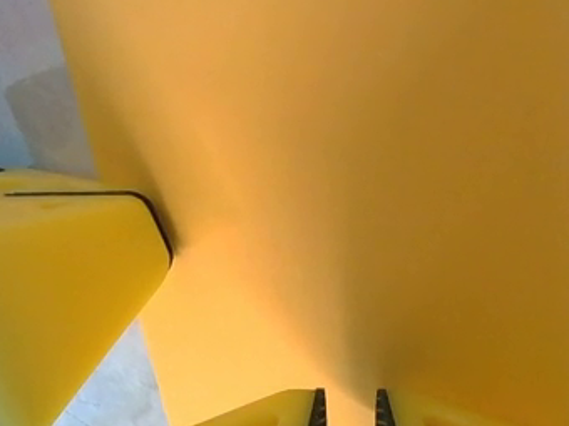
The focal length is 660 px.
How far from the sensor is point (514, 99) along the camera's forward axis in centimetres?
6.9

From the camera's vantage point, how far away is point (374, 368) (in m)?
0.10

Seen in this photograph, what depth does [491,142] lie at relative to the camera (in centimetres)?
7.3

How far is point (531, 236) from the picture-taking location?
0.246ft

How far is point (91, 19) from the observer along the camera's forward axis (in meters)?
0.11

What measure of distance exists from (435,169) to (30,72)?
80mm

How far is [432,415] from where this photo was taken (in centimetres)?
8.0

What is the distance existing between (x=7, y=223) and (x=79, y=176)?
0.03 meters

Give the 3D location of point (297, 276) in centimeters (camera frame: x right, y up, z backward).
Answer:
(0.2, -1.0, -10.4)

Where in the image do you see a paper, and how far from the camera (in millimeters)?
[348,72], 80 millimeters

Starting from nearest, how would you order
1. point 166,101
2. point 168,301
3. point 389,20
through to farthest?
point 389,20, point 166,101, point 168,301

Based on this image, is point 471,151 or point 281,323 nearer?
point 471,151

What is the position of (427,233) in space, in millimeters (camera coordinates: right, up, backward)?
(19, -3, -84)

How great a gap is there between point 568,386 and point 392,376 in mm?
27

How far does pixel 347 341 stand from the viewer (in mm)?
103

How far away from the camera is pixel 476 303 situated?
0.277 feet

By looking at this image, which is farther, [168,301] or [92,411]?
[92,411]

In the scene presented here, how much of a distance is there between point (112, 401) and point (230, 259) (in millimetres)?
73
